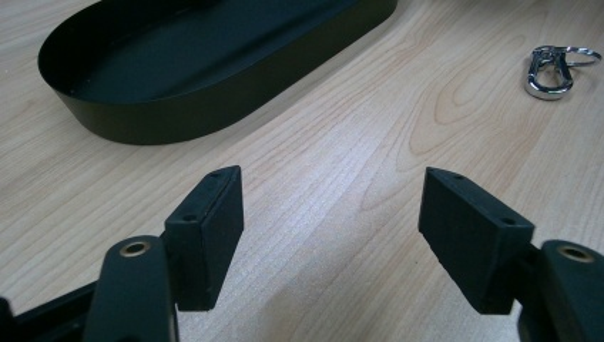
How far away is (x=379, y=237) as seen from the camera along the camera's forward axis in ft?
0.447

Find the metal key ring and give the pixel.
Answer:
(552, 67)

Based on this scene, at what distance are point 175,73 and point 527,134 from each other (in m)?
0.224

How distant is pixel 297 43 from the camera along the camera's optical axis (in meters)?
0.191

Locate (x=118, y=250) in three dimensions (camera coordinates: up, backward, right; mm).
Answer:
(-17, -64, -38)

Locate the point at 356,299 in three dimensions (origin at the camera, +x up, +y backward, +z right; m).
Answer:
(-0.050, -0.121, 0.021)

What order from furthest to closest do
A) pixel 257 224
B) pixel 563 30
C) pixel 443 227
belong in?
pixel 563 30 > pixel 257 224 > pixel 443 227

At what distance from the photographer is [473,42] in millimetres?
229

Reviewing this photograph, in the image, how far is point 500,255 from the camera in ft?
0.219

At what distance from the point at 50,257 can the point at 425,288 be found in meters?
0.163

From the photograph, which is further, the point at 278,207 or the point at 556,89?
the point at 556,89

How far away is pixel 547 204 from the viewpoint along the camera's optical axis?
0.142 metres

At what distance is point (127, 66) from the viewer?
226 millimetres

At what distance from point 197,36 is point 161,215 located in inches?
6.47

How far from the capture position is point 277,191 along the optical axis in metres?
0.154

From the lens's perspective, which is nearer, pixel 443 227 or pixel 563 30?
pixel 443 227

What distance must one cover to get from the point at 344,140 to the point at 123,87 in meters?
0.156

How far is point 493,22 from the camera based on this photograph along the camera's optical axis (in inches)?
9.61
